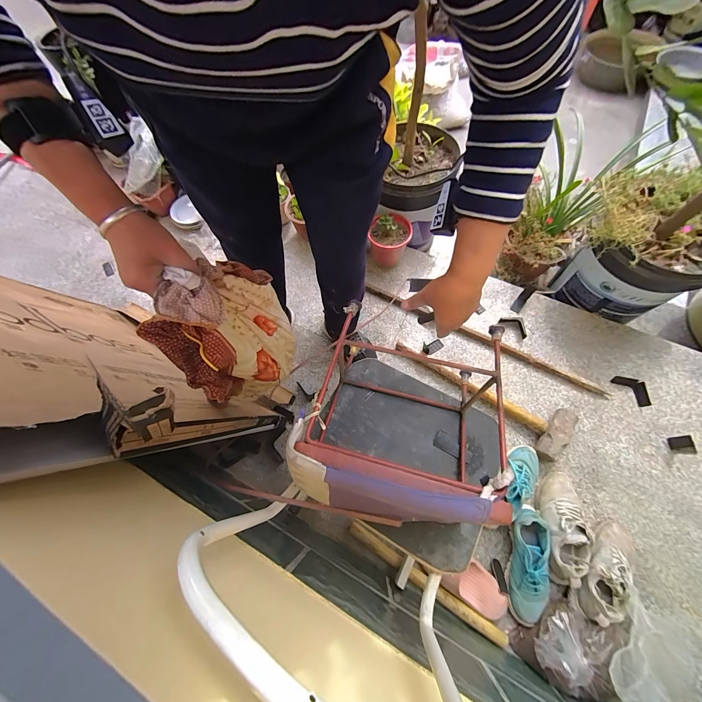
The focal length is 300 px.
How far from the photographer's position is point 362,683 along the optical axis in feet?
1.114

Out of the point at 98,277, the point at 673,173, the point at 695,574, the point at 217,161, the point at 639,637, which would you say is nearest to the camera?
the point at 217,161

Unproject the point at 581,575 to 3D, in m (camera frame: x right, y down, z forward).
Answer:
(0.554, 0.540, 0.714)

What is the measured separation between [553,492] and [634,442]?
33.1 centimetres

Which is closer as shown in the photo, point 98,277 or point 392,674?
point 392,674

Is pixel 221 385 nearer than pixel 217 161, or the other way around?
pixel 221 385

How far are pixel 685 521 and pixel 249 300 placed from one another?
50.68 inches

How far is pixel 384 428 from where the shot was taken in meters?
0.610

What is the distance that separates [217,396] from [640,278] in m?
1.182

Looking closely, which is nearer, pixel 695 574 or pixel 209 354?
pixel 209 354

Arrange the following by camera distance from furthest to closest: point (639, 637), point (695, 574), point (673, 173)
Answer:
point (673, 173) → point (695, 574) → point (639, 637)

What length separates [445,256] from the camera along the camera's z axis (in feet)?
4.473

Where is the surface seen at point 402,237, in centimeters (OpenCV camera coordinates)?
(19.5, -43.0, 112.9)

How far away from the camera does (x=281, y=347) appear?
0.575 m

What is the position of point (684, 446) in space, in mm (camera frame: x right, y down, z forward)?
(1002, 286, 891)

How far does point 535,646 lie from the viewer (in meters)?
0.682

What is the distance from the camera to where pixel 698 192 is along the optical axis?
2.917 feet

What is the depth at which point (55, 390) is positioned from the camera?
38.7cm

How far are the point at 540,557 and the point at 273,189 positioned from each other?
1.097 meters

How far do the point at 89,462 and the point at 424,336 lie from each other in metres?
0.951

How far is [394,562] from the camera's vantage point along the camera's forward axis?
790mm

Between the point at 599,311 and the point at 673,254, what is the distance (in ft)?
0.834

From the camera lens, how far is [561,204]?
1.096 metres
